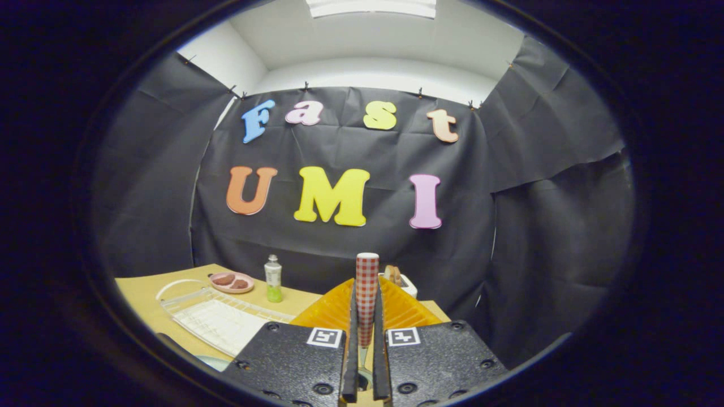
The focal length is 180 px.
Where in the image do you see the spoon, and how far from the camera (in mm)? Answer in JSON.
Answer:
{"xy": [367, 273], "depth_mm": 112}

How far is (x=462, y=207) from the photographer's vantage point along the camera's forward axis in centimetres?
85.2

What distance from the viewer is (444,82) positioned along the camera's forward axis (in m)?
0.971

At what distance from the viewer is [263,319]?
1.254 ft

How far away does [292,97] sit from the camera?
35.53 inches

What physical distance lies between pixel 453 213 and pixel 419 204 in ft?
0.623

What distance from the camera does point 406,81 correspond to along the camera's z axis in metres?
0.961

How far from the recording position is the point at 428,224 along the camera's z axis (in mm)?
835

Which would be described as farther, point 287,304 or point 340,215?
point 340,215

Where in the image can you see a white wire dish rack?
[220,319]

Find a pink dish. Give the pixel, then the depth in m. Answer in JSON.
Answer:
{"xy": [232, 282], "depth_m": 0.549}

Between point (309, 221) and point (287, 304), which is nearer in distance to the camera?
point (287, 304)

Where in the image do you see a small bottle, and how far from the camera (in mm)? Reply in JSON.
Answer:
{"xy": [274, 278], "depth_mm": 537}

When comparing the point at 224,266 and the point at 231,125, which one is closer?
the point at 224,266

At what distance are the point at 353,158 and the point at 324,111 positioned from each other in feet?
1.343

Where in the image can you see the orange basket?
(331, 311)

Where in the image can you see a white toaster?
(406, 285)

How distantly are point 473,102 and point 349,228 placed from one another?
1336 mm

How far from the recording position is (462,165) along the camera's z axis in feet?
2.860

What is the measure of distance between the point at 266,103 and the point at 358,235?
115.5 centimetres

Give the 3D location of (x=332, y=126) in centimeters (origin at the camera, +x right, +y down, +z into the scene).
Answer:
(-19.0, -50.8, 88.8)

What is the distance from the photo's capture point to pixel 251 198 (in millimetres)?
810

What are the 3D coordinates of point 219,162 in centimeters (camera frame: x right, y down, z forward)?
(-89.6, -31.9, 79.5)
